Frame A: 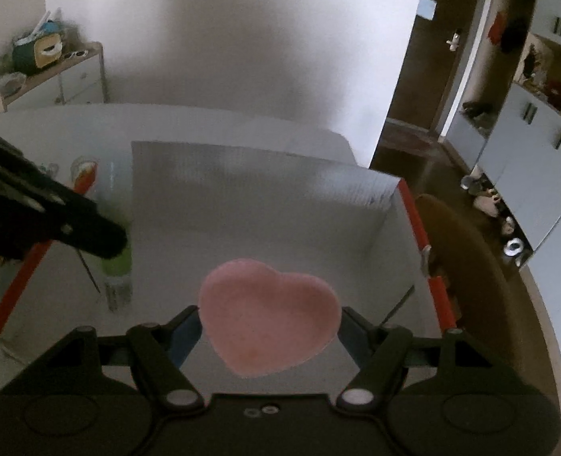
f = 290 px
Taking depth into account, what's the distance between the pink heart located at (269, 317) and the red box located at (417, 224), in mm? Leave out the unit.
149

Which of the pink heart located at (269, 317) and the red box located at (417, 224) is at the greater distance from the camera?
red box

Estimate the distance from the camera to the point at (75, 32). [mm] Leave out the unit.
868

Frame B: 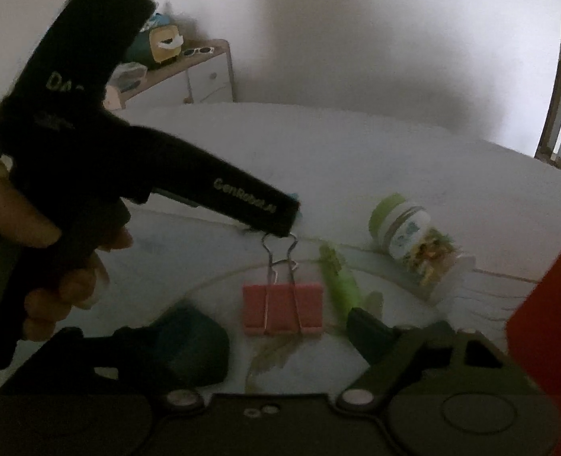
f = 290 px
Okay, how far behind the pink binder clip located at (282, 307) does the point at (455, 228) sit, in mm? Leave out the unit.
67

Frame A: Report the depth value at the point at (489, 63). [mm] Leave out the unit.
1880

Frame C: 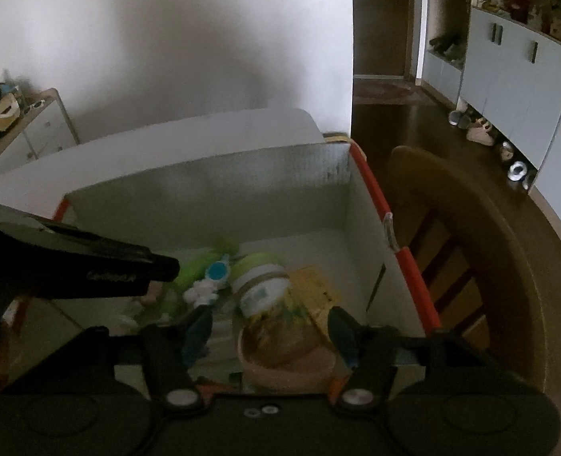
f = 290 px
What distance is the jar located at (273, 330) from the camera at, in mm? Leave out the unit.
180

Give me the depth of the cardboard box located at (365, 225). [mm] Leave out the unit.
231

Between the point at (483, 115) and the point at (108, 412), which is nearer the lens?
point at (108, 412)

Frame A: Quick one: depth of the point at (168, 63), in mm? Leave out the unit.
1029

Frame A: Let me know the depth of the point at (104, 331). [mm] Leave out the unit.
214

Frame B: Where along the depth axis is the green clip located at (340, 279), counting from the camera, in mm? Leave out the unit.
196

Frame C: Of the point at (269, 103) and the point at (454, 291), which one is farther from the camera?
point at (269, 103)

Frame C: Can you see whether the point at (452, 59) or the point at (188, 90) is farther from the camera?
point at (452, 59)

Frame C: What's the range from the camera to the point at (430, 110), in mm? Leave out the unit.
2067

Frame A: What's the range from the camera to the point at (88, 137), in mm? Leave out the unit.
438

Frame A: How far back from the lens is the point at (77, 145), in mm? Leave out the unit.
416

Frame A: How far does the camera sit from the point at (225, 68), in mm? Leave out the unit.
1052

